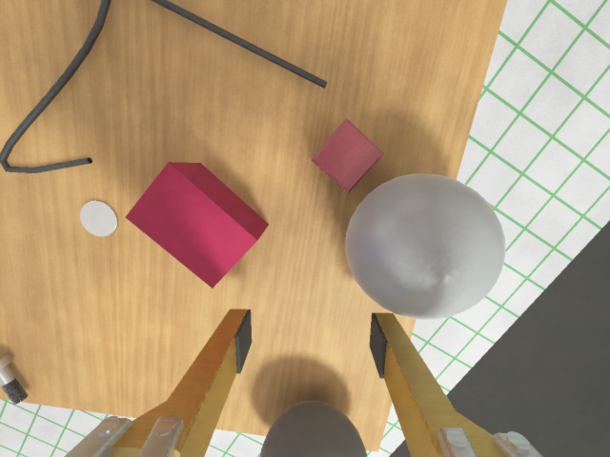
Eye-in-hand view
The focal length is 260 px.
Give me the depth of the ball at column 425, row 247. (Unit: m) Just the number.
0.090
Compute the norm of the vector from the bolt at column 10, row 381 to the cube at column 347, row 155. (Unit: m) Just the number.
0.270
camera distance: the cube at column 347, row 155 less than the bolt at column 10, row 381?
yes
